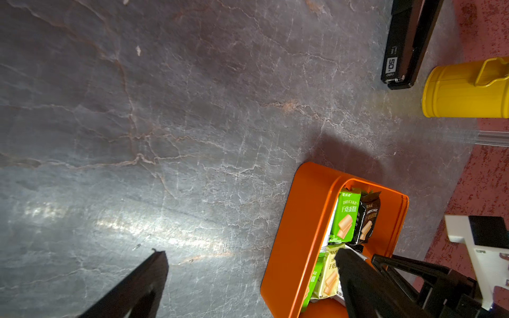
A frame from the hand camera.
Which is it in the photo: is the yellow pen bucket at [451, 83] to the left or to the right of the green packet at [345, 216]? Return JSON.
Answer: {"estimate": "right"}
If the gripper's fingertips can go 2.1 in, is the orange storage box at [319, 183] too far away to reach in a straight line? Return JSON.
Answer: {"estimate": true}
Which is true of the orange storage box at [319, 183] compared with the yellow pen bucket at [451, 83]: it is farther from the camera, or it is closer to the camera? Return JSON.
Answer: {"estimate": "closer"}
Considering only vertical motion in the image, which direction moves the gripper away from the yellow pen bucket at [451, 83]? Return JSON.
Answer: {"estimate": "down"}
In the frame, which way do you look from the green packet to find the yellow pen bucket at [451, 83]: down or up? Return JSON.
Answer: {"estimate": "up"}
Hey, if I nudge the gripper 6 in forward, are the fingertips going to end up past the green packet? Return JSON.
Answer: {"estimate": true}
